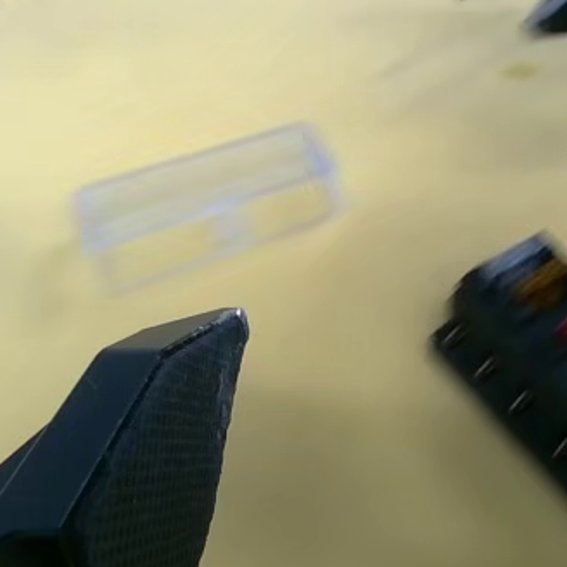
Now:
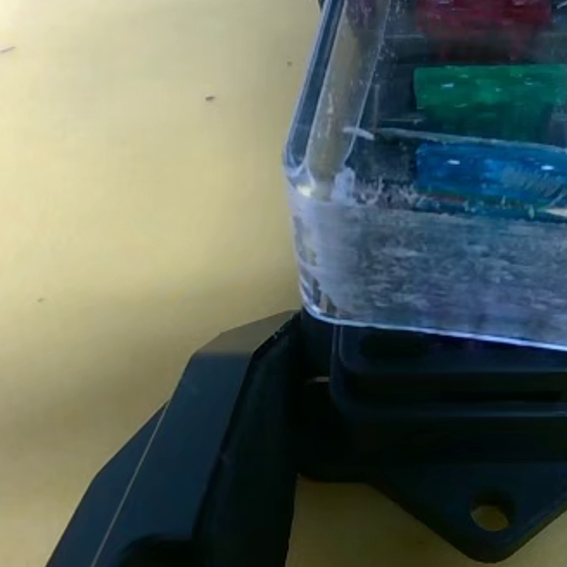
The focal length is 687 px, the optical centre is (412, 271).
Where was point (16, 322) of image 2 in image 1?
[331, 398]
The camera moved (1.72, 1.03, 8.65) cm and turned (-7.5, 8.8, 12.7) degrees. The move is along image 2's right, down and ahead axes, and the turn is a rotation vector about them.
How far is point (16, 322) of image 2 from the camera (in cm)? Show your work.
Same point in image 1: (331, 398)
Lens distortion: small
With the camera's turn undone = (331, 398) rotated by (7.5, -8.8, -12.7) degrees = (245, 336)
Shift in x = 245 − 16 = 229 px
Pixels from centre = 245 − 412 = -167 px
Depth = (focal length × move right − pixels from centre × move ahead) / shift = (687 × 1.72 − (-167) × 8.65) / 229 = (1181.64 − (-1444.55)) / 229 = 2626.19 / 229 = 11.5 cm
